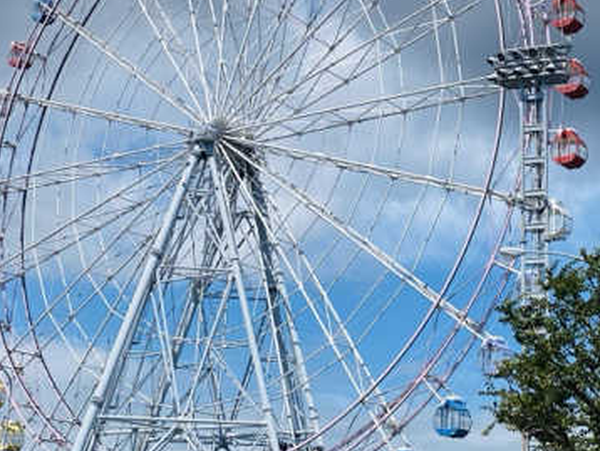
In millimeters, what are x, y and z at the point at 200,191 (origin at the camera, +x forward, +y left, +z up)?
(43236, 3693, 1266)

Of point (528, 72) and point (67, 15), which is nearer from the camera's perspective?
point (528, 72)

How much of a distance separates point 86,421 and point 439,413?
43.9 ft

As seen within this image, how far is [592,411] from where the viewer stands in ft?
81.4

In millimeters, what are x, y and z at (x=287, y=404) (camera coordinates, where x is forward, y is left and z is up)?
(41490, 419, -6339)

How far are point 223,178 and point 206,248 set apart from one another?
2.85 metres

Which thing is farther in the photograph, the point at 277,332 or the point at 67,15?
the point at 67,15

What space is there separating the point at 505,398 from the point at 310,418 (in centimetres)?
1573

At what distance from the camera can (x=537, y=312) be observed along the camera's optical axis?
2647cm

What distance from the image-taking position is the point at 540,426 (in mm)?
25707

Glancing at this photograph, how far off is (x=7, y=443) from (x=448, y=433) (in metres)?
19.5

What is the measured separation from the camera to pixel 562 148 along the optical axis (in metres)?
36.9

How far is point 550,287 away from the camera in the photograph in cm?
2606

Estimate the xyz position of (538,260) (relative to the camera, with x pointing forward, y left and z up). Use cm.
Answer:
(3567, -745, -110)

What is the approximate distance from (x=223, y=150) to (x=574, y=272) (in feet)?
62.5

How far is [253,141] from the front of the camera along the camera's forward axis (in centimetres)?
4152

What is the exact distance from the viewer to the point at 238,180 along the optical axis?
4196cm

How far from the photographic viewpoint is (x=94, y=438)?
42.6 meters

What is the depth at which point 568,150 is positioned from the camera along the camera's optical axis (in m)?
36.7

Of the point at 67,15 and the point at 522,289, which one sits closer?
the point at 522,289

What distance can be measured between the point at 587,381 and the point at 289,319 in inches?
689
